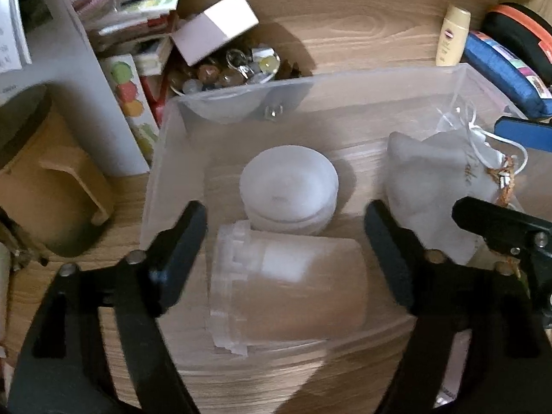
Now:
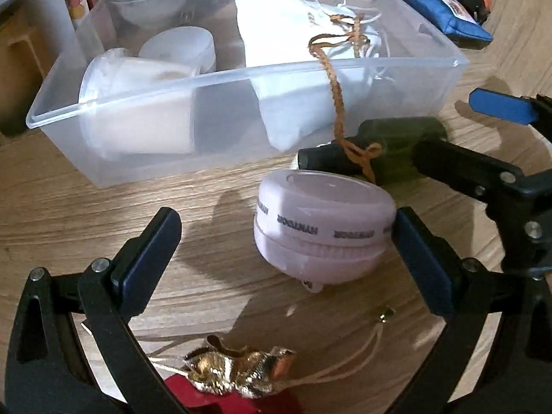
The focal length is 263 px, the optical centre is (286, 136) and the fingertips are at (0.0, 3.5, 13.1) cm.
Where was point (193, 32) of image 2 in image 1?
[305, 161]
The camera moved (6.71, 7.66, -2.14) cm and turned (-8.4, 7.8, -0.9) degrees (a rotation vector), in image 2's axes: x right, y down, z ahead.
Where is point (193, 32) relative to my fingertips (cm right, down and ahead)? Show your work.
Same point in image 1: (305, 161)
Lens distortion: too large to triangulate
Depth by eye ≈ 20.0 cm
Right of the camera ≈ -7.9 cm
Down from the camera ≈ -8.9 cm
Offset = (right, down, depth) - fingertips = (-7.9, -8.9, 20.0) - (0.0, 3.5, 13.1) = (-7.9, -12.4, 6.9) cm
Between the fingers? no
